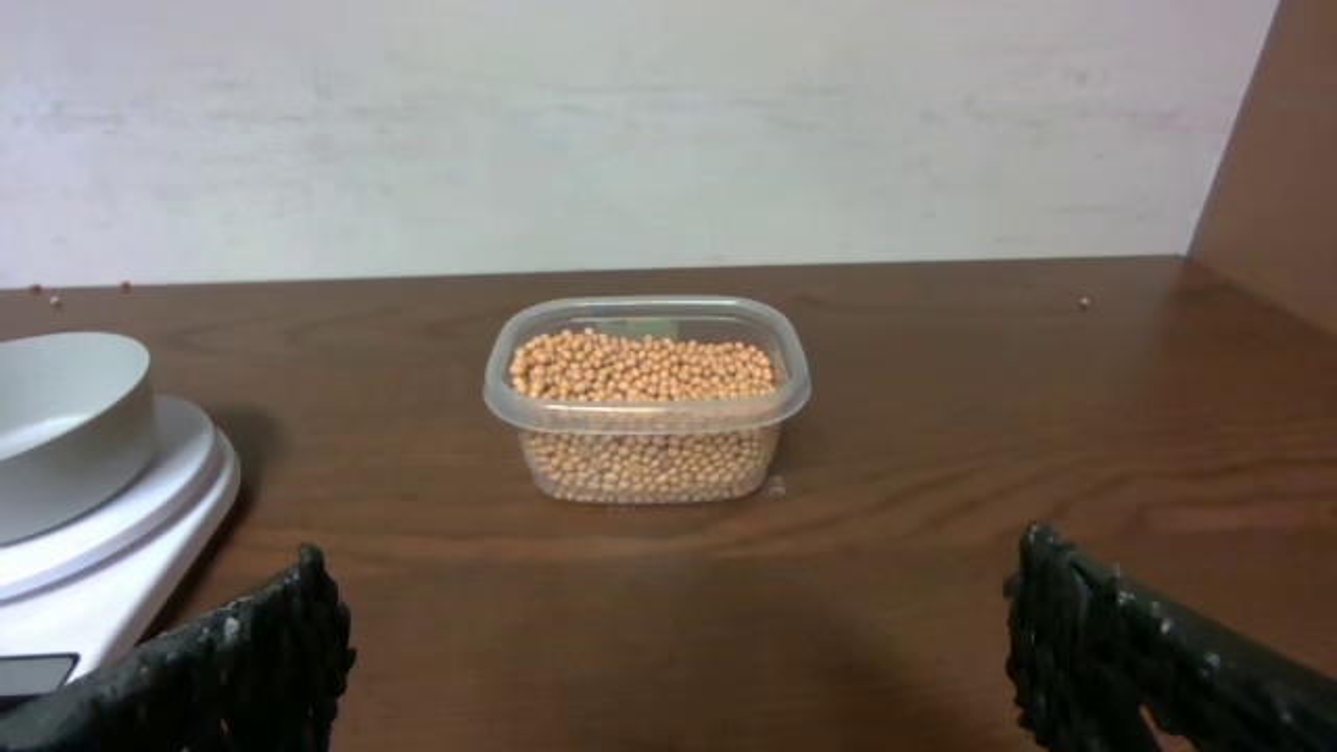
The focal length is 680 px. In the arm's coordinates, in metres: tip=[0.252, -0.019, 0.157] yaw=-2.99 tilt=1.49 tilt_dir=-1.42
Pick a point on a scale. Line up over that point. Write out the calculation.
Scale: at (126, 548)
Going straight down, the gripper lands: below the picture
Error right in the picture ≈ -0.239 m
Error up in the picture ≈ 0.152 m
Picture right, in the arm's axes = (cos(yaw), sin(yaw)) = (cos(-2.99), sin(-2.99)) = (-0.989, -0.151)
Picture up, in the arm's axes = (-sin(yaw), cos(yaw)) = (0.151, -0.989)
Move = error right * picture right + error up * picture up = -0.239 * (-0.989, -0.151) + 0.152 * (0.151, -0.989) = (0.259, -0.114) m
Target = tip + move = (0.252, -0.019) + (0.259, -0.114) = (0.511, -0.133) m
Length of the move = sqrt(0.259^2 + (-0.114)^2) = 0.283 m
Lined up to begin with (within 0.02 m)? 0.283 >= 0.02, so no
